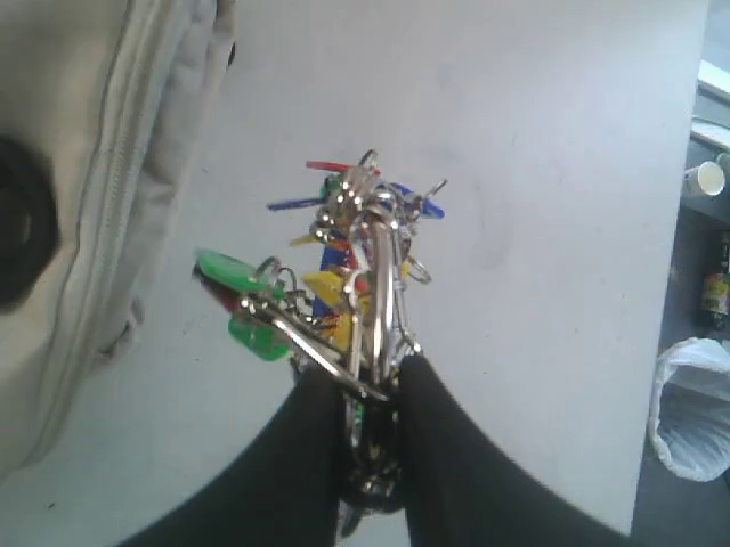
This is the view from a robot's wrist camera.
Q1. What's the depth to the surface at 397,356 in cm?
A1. Approximately 11.2cm

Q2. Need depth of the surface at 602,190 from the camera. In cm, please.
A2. Approximately 40.6cm

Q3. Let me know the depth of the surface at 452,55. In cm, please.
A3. Approximately 37.8cm

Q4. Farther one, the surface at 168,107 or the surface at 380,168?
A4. The surface at 380,168

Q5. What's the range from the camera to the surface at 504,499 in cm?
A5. Approximately 6.8cm

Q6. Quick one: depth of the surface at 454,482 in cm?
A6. Approximately 7.2cm

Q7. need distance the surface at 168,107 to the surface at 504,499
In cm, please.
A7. Approximately 27.0cm

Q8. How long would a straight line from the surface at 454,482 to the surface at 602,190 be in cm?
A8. Approximately 37.7cm

